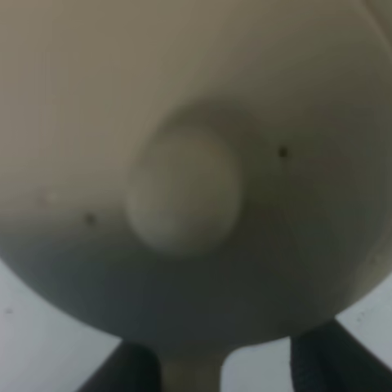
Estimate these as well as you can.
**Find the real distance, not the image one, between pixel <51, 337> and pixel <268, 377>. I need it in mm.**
About 84 mm, straight-line.

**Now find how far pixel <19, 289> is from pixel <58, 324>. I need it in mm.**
Looks like 20 mm.

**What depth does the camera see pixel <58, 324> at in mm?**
Pixel <58, 324> sits about 186 mm away.

